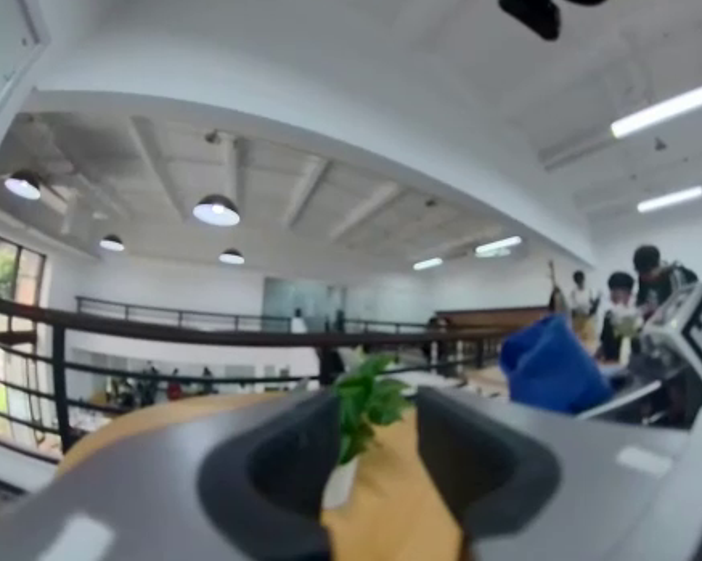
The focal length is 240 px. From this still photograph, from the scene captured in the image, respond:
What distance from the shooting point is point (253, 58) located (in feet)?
3.896

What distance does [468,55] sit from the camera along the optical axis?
5.617 feet

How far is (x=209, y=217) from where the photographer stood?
2515 mm

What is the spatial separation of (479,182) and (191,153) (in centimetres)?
382.4

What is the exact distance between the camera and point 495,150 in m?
2.197

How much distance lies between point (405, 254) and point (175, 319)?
554.1 centimetres

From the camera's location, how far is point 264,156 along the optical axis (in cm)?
334.8

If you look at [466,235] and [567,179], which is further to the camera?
[466,235]

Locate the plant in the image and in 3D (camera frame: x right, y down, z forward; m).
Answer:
(368, 401), at (0.028, 0.212, 0.402)

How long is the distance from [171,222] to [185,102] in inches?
176.92

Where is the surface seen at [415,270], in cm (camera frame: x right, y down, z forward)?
(170.1, -25.1, 626.0)

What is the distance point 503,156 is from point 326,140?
2.151 meters

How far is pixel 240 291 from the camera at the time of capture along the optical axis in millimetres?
5204

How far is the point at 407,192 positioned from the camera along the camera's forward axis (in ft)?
12.163

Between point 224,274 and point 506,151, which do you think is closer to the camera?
point 506,151

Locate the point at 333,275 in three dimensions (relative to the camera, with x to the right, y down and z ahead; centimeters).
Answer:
(-44.0, -11.7, 598.2)

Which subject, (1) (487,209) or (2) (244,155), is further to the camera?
(2) (244,155)

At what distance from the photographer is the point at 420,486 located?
0.396 metres
